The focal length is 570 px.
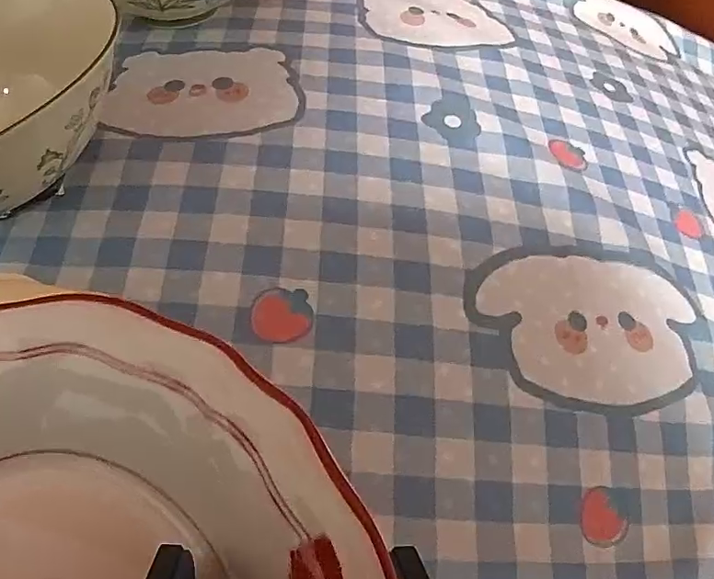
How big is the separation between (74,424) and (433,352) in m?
0.130

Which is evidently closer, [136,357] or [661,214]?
[136,357]

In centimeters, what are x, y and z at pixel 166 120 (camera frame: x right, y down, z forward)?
(-8.6, -8.4, 25.2)

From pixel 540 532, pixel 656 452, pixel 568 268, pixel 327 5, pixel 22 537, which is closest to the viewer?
pixel 22 537

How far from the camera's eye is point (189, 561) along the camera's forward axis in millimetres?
102

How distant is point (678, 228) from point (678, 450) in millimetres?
129

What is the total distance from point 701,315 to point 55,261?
29.3cm

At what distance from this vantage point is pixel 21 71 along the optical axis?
0.670ft

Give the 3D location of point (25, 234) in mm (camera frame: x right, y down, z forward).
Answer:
(-136, -29, 209)

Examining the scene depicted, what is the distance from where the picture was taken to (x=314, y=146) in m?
0.254

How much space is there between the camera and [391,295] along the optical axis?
0.714 feet

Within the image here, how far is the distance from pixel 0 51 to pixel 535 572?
0.301 m

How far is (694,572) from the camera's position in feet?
0.587

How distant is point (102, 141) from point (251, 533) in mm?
206

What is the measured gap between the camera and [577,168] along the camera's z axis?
11.00 inches

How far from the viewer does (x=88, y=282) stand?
0.201m

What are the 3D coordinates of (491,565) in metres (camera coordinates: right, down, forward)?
(0.048, 0.089, 0.170)

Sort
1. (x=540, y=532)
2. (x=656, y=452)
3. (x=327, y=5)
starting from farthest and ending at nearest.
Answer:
(x=327, y=5)
(x=656, y=452)
(x=540, y=532)

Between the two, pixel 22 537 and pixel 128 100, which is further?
pixel 128 100

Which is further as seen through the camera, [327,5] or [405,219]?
[327,5]

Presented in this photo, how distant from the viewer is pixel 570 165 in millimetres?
279

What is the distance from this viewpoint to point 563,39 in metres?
0.357

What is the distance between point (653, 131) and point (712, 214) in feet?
0.211
